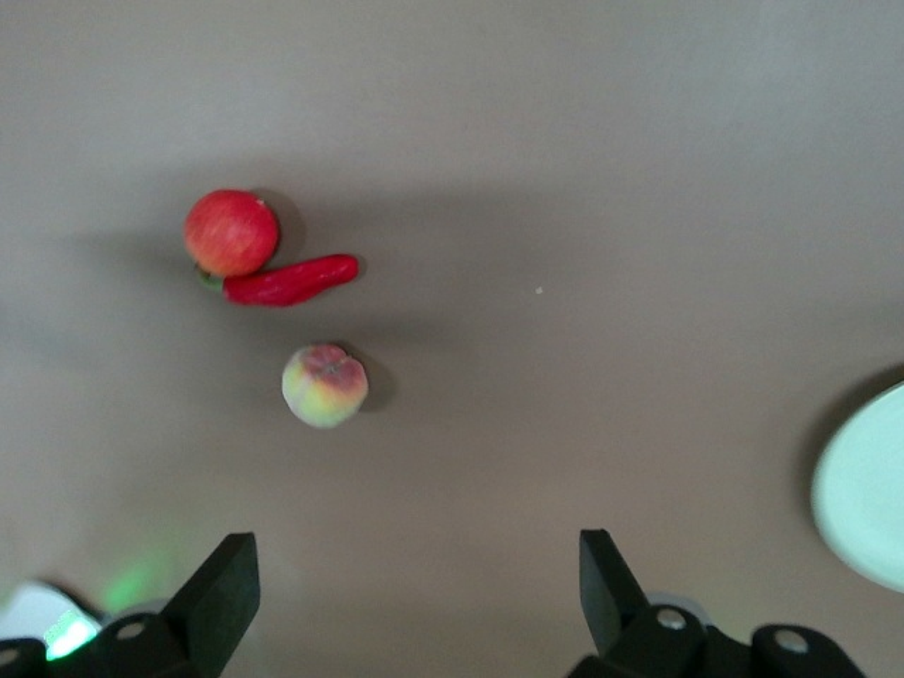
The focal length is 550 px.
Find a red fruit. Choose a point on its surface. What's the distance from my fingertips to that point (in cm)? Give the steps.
Where the fingertips would meet: pixel (419, 540), depth ≈ 16.4 cm
Red fruit: pixel (230, 226), depth ≈ 48.2 cm
Forward = object depth − fingertip depth = 48.2 − 16.4 = 31.8 cm
Right of the fingertips ≈ -18.8 cm
Down from the fingertips ≈ -16.1 cm
Distance = √(forward² + right² + down²) = √(31.8² + (-18.8)² + (-16.1)²) = 40.3 cm
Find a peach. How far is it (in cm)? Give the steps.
Pixel: (325, 382)
Opposite edges: (294, 355), (352, 413)
Span in pixels = √((352 − 294)² + (413 − 355)²) = 82 px
True span ≈ 7.9 cm
Distance from the camera = focal length × true span ÷ span in pixels = 550 × 7.9 ÷ 82 = 53.0 cm
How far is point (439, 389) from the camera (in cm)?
54.4
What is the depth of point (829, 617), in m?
0.531
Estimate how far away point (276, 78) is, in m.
0.474
